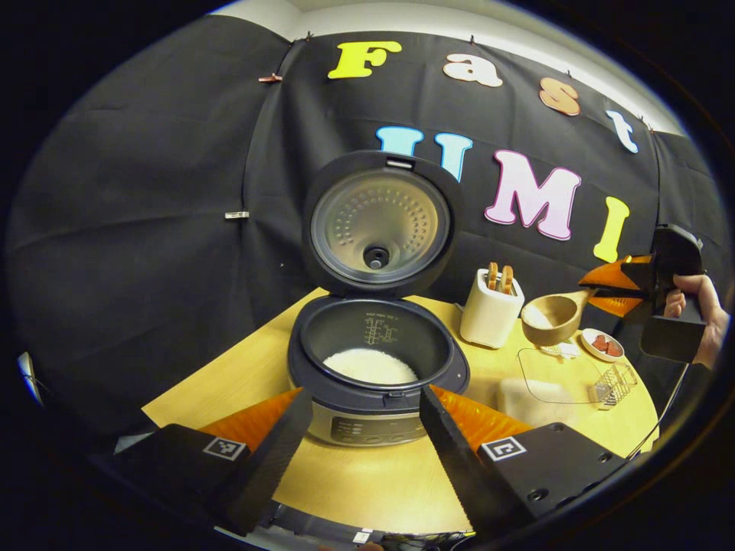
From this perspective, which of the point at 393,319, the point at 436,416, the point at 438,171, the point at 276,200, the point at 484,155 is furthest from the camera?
the point at 276,200

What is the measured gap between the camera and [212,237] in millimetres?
739

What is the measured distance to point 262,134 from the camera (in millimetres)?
783

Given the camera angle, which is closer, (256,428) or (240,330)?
(256,428)

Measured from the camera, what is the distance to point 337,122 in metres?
0.757

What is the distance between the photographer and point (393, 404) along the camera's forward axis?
19.9 cm

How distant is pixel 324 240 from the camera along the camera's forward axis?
354 mm

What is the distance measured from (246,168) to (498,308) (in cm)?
101.5

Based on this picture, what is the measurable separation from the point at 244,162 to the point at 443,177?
0.855 meters

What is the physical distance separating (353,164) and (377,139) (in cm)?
61.7

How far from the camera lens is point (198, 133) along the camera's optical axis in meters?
0.516

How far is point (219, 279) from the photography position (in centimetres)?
80.9

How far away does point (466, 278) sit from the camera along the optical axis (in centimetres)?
79.2

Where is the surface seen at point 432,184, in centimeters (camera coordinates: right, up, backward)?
(8.4, 13.4, -29.0)

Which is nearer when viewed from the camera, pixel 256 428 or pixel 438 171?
pixel 256 428

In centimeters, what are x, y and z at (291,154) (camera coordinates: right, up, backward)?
(-30.2, 54.5, -82.9)

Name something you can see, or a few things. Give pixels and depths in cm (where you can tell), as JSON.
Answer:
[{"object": "wooden spoon", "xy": [550, 317]}, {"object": "rice cooker", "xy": [378, 366], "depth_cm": 37.9}, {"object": "wooden table", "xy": [367, 482]}, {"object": "white toaster", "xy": [489, 310], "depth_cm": 50.5}]

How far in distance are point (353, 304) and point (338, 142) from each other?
74.5 cm
